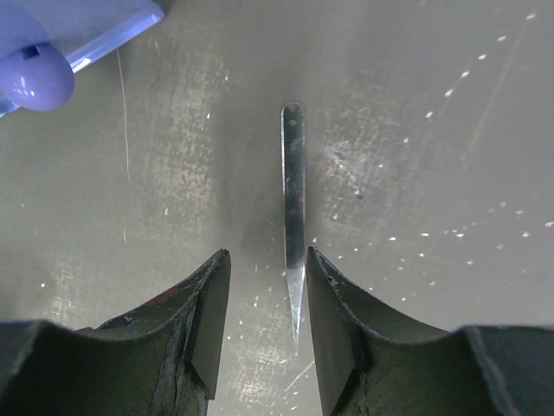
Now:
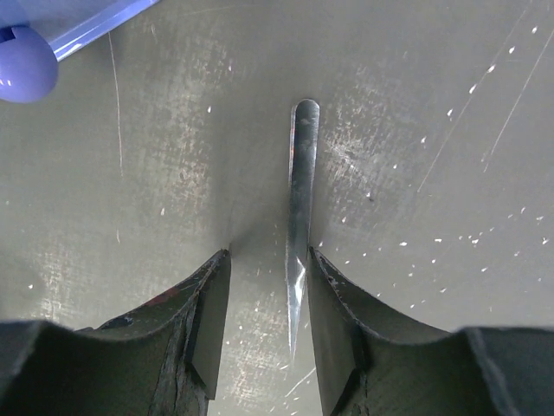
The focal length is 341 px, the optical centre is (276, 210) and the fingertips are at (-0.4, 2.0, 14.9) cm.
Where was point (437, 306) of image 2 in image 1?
[427, 299]
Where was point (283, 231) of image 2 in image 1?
[279, 228]
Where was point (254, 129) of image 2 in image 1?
[249, 133]
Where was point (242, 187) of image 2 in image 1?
[240, 187]
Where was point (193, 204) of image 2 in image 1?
[194, 204]
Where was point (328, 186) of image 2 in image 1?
[319, 185]
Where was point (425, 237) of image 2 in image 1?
[412, 231]
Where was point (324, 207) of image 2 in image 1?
[316, 205]
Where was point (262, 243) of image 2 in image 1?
[259, 241]
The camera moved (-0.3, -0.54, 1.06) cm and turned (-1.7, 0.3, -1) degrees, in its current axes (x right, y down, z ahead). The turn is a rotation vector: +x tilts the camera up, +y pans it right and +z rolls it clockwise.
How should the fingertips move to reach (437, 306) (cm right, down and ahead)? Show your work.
Match in image 1: (427, 299)
Lens distortion: small
With the camera's turn undone = (427, 299) rotated by (1.7, -0.3, 1) degrees = (422, 291)
Shift in x = 422 − 437 = -15 px
Pixels from centre = 422 − 276 = 146 px
Depth = (focal length × move right − pixels from centre × move ahead) / shift = (341 × (-0.3) − 146 × 1.06) / (-15) = (-102.3 − 154.76) / (-15) = -257.06 / (-15) = 17.1 cm
Right of the camera = (x − centre x) × depth / focal length = (437 − 276) × 17.1 / 341 = 8.1 cm
Down from the camera = (y − centre y) × depth / focal length = (306 − 210) × 17.1 / 341 = 4.8 cm
From the fingertips = (right, down, depth) − fingertips = (8.1, 4.8, 17.1) − (-0.4, 2.0, 14.9) = (8.5, 2.8, 2.2) cm
Between the fingers? no
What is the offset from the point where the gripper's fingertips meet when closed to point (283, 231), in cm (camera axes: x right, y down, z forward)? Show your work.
Match in image 1: (279, 228)
Lens distortion: small
With the camera's turn undone = (279, 228) rotated by (1.7, -0.3, 1) degrees = (277, 218)
Shift in y = 218 − 231 = -13 px
Pixels from centre = 218 − 210 = 8 px
Depth = (focal length × move down − pixels from centre × move ahead) / shift = (341 × (-0.54) − 8 × 1.06) / (-13) = (-184.14 − 8.48) / (-13) = -192.62 / (-13) = 14.8 cm
Right of the camera = (x − centre x) × depth / focal length = (283 − 276) × 14.8 / 341 = 0.3 cm
Down from the camera = (y − centre y) × depth / focal length = (231 − 210) × 14.8 / 341 = 0.9 cm
From the fingertips = (right, down, depth) − fingertips = (0.3, 0.9, 14.8) − (-0.4, 2.0, 14.9) = (0.7, -1.1, -0.1) cm
Between the fingers? maybe
